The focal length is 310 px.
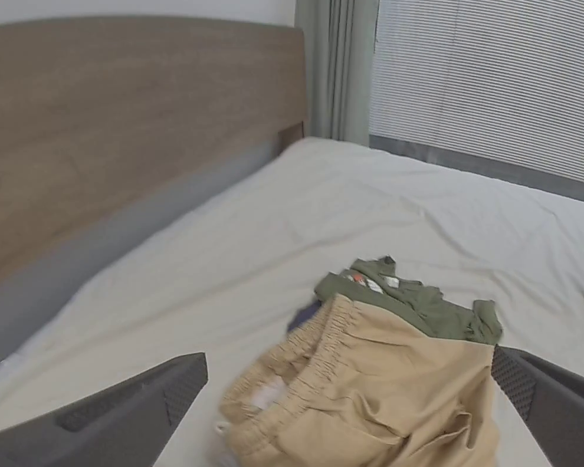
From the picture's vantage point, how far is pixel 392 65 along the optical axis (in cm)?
130.1

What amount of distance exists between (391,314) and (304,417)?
0.206m

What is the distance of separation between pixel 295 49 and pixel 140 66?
727mm

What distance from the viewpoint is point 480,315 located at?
1.563 ft

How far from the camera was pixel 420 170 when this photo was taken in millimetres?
1064

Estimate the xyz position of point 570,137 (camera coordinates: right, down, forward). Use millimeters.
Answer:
(1305, -435, 1026)

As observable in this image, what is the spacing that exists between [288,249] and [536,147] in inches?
52.68

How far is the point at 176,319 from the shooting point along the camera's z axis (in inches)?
20.03

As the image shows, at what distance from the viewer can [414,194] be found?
893mm

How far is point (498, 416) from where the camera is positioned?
1.105 ft

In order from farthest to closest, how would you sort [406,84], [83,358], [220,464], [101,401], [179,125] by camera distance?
[406,84], [179,125], [83,358], [220,464], [101,401]

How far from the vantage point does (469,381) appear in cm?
30.2

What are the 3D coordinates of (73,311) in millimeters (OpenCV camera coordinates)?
(-400, 146, 499)

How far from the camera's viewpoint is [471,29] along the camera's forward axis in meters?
1.036

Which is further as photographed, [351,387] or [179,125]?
[179,125]

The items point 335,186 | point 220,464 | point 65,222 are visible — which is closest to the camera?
point 220,464

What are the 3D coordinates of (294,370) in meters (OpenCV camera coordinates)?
(-0.001, 0.187, 0.403)

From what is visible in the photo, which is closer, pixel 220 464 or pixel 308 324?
pixel 220 464

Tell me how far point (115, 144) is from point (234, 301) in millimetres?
400

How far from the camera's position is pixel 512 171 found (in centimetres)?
125.2

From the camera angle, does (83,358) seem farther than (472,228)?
No

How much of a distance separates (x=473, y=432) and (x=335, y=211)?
0.614 meters

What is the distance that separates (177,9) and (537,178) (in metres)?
1.655
